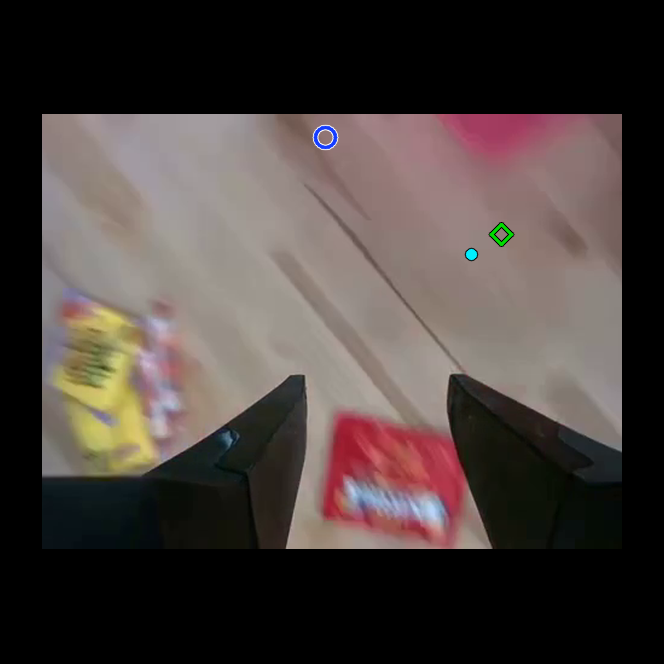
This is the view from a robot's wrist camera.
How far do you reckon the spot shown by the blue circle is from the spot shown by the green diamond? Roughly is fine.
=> About 11 centimeters.
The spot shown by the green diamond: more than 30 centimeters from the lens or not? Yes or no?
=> No.
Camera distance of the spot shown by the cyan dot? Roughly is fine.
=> About 20 centimeters.
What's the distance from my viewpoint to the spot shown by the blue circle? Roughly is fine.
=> About 21 centimeters.
